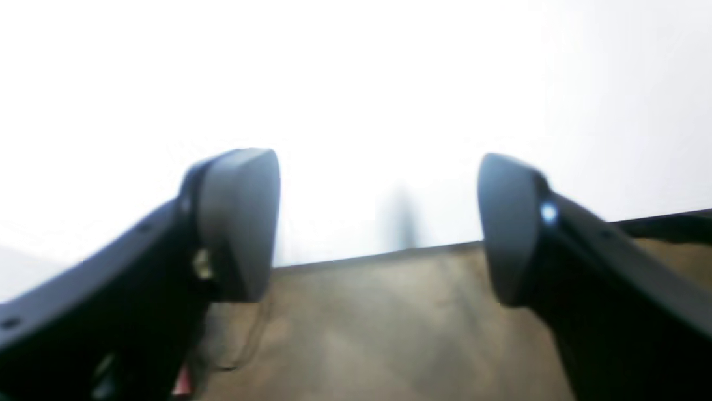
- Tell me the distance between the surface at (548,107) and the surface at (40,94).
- 0.252 m
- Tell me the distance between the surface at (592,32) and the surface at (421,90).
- 0.107 m
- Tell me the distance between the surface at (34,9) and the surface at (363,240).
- 0.182 m
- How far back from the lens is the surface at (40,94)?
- 0.167 m
